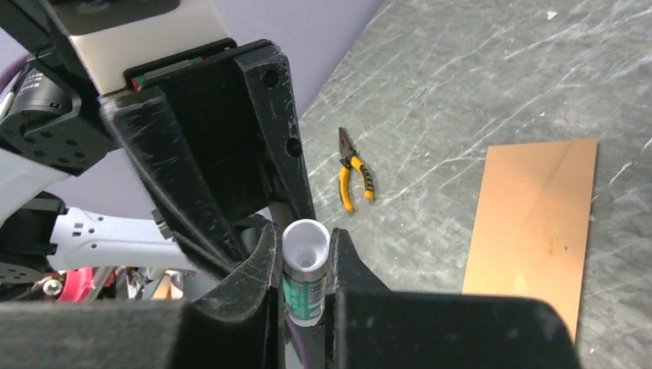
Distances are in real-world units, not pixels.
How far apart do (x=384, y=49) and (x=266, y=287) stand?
624mm

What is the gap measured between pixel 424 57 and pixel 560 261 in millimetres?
357

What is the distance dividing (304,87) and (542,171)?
480 millimetres

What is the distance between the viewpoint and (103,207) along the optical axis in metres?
0.680

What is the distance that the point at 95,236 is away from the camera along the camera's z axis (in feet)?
1.369

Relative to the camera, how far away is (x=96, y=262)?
427 mm

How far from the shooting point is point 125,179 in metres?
0.674

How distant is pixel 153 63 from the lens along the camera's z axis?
14.6 cm

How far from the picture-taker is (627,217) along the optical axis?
0.324 m

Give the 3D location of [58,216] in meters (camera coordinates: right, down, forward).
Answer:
(-0.303, 0.036, 0.415)

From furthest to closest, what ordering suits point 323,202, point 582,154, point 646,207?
point 323,202
point 582,154
point 646,207

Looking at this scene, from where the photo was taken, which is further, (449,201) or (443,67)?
(443,67)

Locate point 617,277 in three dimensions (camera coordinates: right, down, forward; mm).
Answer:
(256, 81, 315)

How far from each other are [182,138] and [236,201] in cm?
4.6

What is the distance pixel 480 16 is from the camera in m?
0.519

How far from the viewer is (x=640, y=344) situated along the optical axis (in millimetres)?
291

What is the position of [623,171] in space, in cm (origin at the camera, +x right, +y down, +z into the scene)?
(28.0, -1.2, 33.9)

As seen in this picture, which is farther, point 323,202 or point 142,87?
point 323,202

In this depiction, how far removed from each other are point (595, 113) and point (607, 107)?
0.011m

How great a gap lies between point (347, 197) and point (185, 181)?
16.68 inches

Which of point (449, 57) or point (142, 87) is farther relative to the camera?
point (449, 57)

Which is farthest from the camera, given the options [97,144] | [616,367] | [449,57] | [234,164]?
[449,57]

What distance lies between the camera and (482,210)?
1.372ft
